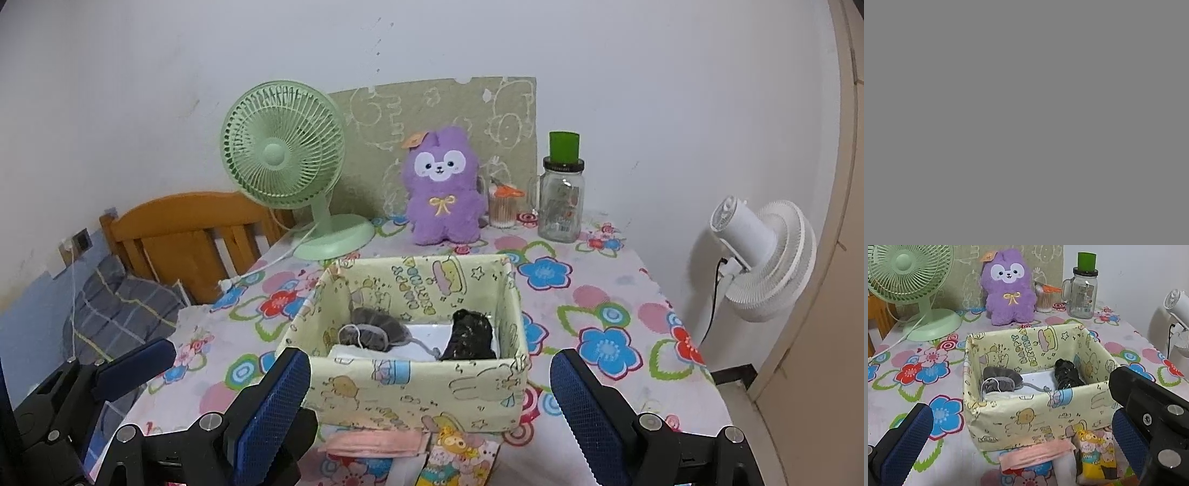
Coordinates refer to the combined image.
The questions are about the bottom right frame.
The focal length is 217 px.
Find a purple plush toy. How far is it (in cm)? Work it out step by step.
Position in the image: (1008, 291)
Opposite edges: (985, 291), (1033, 283)
Apparent span = √((1033 − 985)² + (291 − 283)²) = 49 px
True span ≈ 13.3 cm
Distance from the camera = focal length × true span / apparent span = 217 × 13.3 / 49 = 58.9 cm
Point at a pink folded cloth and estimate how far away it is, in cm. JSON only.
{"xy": [1036, 454], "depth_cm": 23.3}
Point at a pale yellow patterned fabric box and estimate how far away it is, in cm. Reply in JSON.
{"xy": [1029, 418], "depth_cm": 22.1}
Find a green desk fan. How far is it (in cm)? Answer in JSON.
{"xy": [910, 270], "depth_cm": 37.9}
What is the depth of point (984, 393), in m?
0.30
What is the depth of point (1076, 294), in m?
0.57
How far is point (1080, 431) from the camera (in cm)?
25.5
